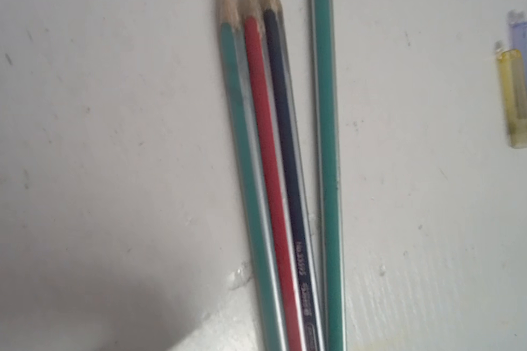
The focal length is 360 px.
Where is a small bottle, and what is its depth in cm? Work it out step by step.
Pixel: (510, 59)
Edge pixels: (508, 49), (522, 147)
Span in the image = √((522 - 508)² + (147 - 49)²) = 99 px
Real span ≈ 5.1 cm
Distance from the camera = focal length · real span / span in the image = 360 · 5.1 / 99 = 18.5 cm
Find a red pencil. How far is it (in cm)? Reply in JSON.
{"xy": [251, 12], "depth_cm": 11.9}
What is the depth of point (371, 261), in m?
0.152
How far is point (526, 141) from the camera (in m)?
0.201
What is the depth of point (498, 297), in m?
0.201
